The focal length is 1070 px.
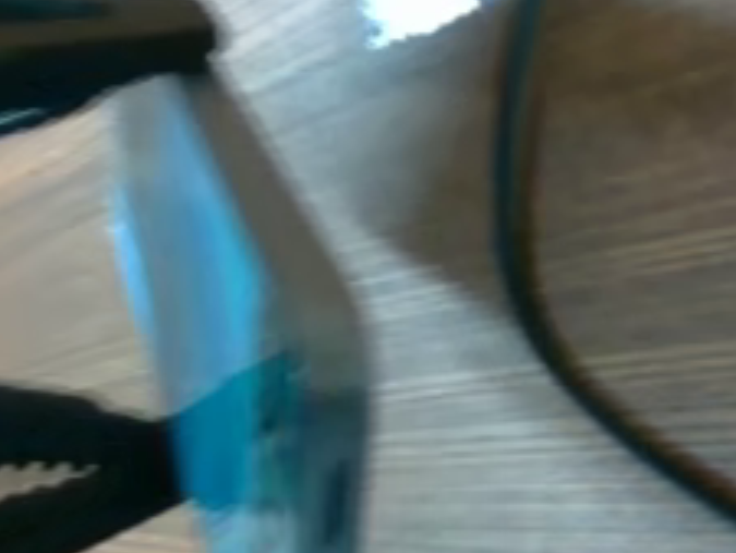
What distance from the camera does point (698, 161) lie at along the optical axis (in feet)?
0.63

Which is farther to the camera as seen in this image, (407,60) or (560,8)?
(407,60)

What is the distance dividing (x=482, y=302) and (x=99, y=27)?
0.384ft

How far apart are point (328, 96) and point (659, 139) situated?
0.09 m

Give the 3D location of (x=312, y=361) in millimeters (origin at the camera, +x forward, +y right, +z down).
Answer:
(95, -5, 8)

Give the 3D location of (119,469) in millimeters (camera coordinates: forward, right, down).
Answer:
(169, -40, 31)

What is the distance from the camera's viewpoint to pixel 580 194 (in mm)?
210

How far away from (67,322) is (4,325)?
0.142ft

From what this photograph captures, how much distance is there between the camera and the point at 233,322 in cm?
11.8

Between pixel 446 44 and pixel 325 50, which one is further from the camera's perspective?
pixel 325 50

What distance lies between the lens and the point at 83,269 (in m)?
0.34

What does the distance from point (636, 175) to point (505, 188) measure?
3.0 centimetres

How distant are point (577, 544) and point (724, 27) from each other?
10.4 cm

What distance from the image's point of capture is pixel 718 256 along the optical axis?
0.19 m

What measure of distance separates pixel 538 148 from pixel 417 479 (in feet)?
0.27

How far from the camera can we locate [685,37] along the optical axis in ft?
0.63

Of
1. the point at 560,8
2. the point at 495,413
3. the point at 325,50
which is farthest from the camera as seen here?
the point at 325,50

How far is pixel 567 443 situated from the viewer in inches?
8.56

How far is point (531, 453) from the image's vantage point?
224mm

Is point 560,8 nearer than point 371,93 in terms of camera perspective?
Yes

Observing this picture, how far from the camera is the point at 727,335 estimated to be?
19.2cm

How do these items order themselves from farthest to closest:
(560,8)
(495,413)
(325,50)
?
(325,50) > (495,413) > (560,8)

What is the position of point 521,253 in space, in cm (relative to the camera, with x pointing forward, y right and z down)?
(22.1, 3.1, -0.4)
